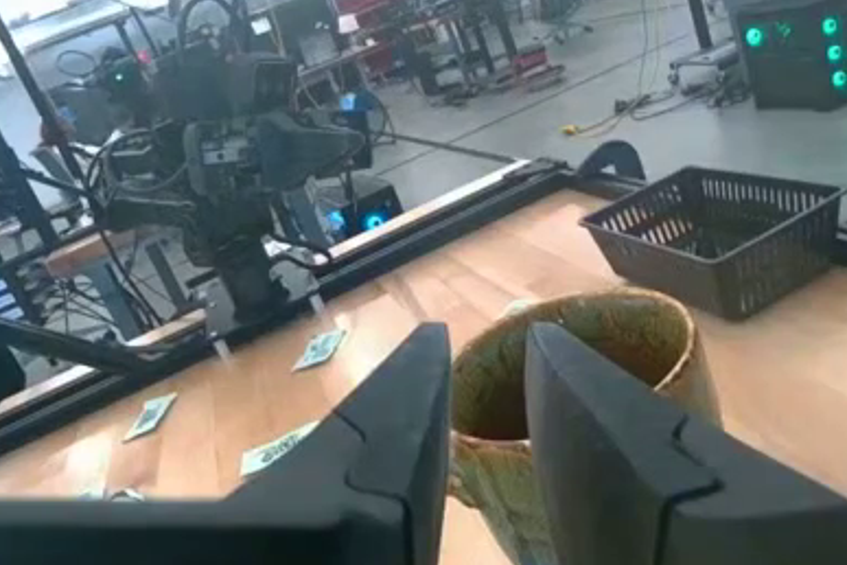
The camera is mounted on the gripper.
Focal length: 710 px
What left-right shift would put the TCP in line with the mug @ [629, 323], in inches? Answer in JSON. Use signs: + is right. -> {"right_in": 2.9}
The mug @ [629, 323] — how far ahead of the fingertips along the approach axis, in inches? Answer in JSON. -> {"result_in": 6.5}
